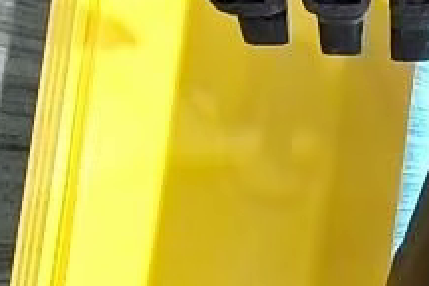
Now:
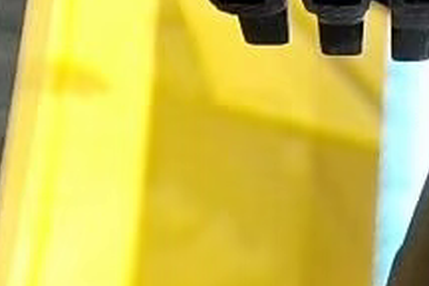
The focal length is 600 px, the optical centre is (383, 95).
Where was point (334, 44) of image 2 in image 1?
on the gripper
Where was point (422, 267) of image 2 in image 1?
on the gripper
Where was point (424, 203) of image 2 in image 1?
on the gripper
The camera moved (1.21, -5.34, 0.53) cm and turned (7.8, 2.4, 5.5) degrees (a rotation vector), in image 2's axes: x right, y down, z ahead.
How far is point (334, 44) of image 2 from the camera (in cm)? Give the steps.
Match in image 1: it moves with the camera, so can't triangulate
Depth by eye ≈ 19.4 cm
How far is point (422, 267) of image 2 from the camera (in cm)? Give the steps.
Match in image 1: it moves with the camera, so can't triangulate
Depth by eye ≈ 8.9 cm
